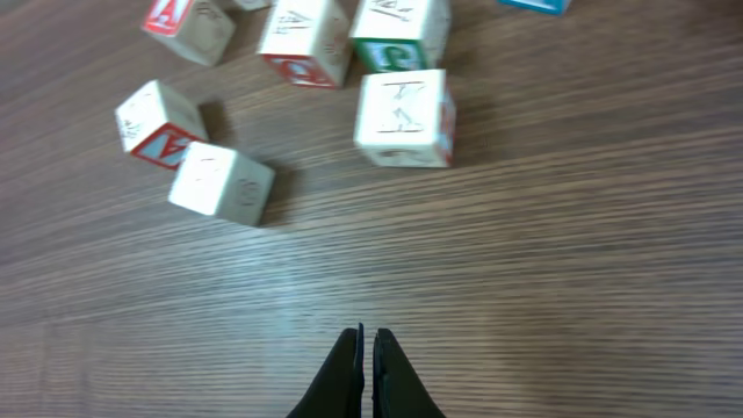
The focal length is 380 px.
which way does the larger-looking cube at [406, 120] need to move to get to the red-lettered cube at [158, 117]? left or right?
Left.
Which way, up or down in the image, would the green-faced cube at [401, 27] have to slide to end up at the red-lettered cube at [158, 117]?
Down.
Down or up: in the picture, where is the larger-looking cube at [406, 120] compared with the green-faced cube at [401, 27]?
Down.
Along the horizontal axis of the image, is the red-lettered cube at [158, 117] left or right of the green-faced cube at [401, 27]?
Left.
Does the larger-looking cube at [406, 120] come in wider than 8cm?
No.
